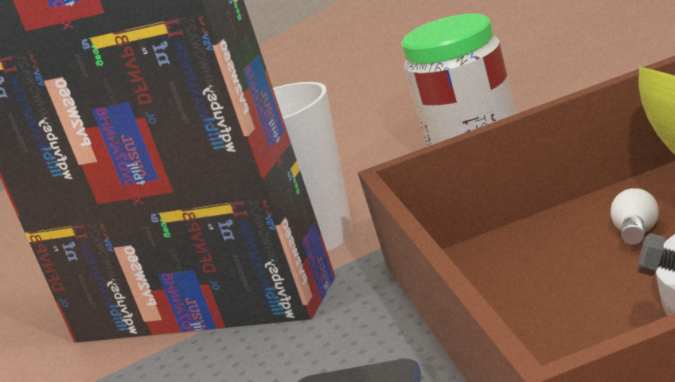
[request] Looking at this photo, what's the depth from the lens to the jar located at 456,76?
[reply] 82.4 cm
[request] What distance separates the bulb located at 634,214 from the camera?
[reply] 67.9 cm
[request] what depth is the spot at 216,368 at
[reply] 70.7 cm
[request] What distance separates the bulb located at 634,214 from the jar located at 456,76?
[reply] 20.1 cm
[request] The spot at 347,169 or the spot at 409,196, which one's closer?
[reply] the spot at 409,196
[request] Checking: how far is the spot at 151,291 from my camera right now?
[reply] 75.7 cm
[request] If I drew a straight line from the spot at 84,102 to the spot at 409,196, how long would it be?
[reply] 22.3 cm
